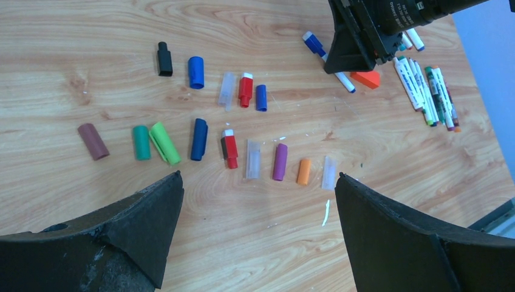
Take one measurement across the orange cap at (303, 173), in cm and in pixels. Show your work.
Actual size ≈ 3.2 cm
Endpoints: (301, 185), (306, 159)
Size in the image = √((306 − 301)² + (185 − 159)²) = 26 px
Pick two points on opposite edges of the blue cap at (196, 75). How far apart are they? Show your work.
Actual size ≈ 3.5 cm
Endpoints: (196, 56), (196, 89)
Size in the image = 89 − 56 = 33 px
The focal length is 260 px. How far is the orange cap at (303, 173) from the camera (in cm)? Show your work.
Depth = focal length × actual size ÷ size in the image = 260 × 3.2 ÷ 26 = 32.0 cm
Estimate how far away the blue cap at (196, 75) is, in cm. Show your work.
Depth = focal length × actual size ÷ size in the image = 260 × 3.5 ÷ 33 = 27.6 cm
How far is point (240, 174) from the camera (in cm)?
28.2
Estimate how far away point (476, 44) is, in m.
0.641
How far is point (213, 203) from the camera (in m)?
0.262
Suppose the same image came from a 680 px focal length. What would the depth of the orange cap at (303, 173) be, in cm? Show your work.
Depth = focal length × actual size ÷ size in the image = 680 × 3.2 ÷ 26 = 83.7 cm
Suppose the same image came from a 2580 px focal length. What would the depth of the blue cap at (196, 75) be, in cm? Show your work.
Depth = focal length × actual size ÷ size in the image = 2580 × 3.5 ÷ 33 = 273.6 cm
